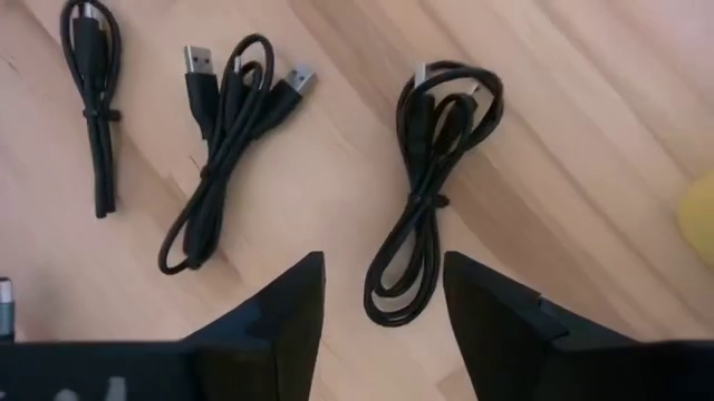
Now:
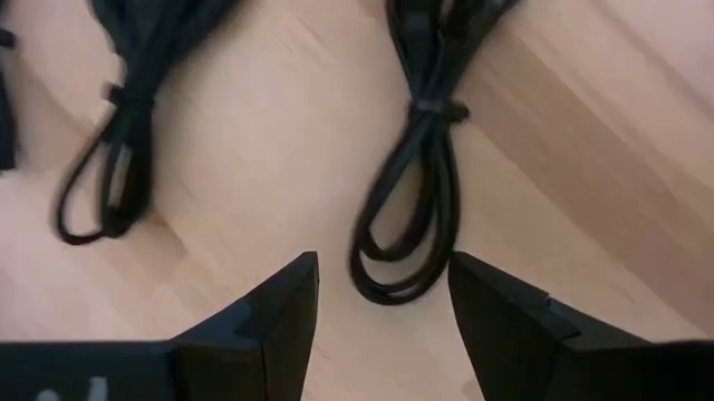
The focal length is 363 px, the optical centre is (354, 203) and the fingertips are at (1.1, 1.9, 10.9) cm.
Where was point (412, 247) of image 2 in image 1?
[406, 288]
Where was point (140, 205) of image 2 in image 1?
[211, 246]
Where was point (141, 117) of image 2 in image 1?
[221, 187]
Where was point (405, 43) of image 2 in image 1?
[408, 153]
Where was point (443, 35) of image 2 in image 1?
[434, 152]
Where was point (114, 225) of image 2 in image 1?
[196, 261]
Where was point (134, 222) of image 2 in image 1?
[207, 258]
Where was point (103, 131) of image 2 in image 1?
[198, 197]
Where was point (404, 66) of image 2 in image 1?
[407, 167]
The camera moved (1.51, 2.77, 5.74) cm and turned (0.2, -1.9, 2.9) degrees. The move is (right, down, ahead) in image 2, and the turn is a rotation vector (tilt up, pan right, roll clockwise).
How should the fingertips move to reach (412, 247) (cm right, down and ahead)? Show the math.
Match in image 1: (406, 288)
Lens distortion: small
With the camera's turn undone = (406, 288) rotated by (-0.2, 1.9, -2.9) degrees = (423, 287)
Disparity in y = 287 - 247 = 40 px
Pixels from centre = 287 - 203 = 84 px
Depth = (focal length * move down - pixels from centre * move ahead) / disparity = (363 * 2.77 - 84 * 5.74) / 40 = (1005.51 - 482.16) / 40 = 523.35 / 40 = 13.1 cm
Right of the camera = (x - centre x) * depth / focal length = (412 - 354) * 13.1 / 363 = 2.1 cm
Down from the camera = (y - centre y) * depth / focal length = (247 - 203) * 13.1 / 363 = 1.6 cm
Offset = (right, down, depth) - fingertips = (2.1, 1.6, 13.1) - (1.1, 1.9, 10.9) = (1.0, -0.3, 2.2) cm
Is that point where the fingertips would close? no
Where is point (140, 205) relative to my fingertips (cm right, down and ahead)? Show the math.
Match in image 1: (211, 246)
Lens distortion: small
With the camera's turn undone = (211, 246) rotated by (-0.2, 1.9, -2.9) degrees = (227, 254)
Disparity in x = 227 - 140 = 87 px
Pixels from centre = 227 - 354 = -127 px
Depth = (focal length * move right - pixels from centre * move ahead) / disparity = (363 * 1.51 - (-127) * 5.74) / 87 = (548.13 - (-728.98)) / 87 = 1277.11 / 87 = 14.7 cm
Right of the camera = (x - centre x) * depth / focal length = (140 - 354) * 14.7 / 363 = -8.7 cm
Down from the camera = (y - centre y) * depth / focal length = (205 - 203) * 14.7 / 363 = 0.1 cm
Offset = (right, down, depth) - fingertips = (-8.7, 0.1, 14.7) - (1.1, 1.9, 10.9) = (-9.8, -1.8, 3.8) cm
Is that point where the fingertips would close? no
